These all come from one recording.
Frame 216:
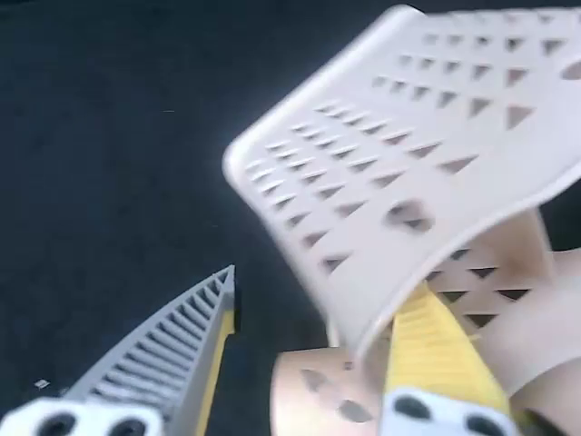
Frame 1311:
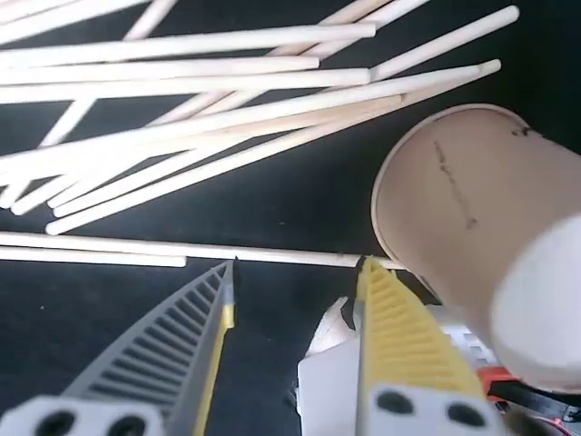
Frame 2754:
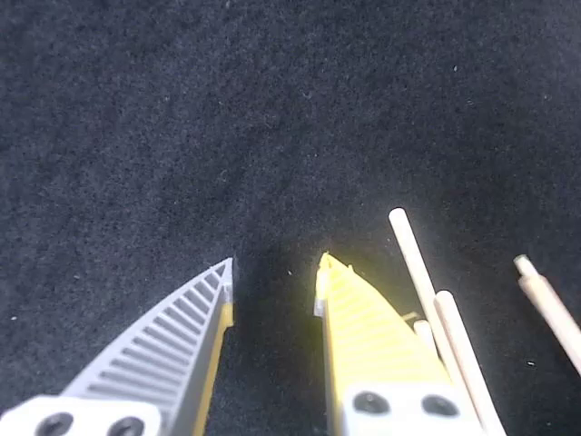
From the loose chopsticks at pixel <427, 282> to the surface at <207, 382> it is 8.3 cm.
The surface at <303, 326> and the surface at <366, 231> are 3.9 cm apart.
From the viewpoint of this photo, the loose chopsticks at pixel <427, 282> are 14.3 cm away.
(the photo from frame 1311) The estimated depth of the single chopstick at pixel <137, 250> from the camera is 19.4 cm.
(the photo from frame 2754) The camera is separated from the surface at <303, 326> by 14.0 cm.
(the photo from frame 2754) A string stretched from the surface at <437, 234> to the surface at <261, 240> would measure 6.1 cm.
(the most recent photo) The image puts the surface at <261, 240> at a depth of 13.9 cm.
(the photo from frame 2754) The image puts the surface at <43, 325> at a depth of 13.3 cm.
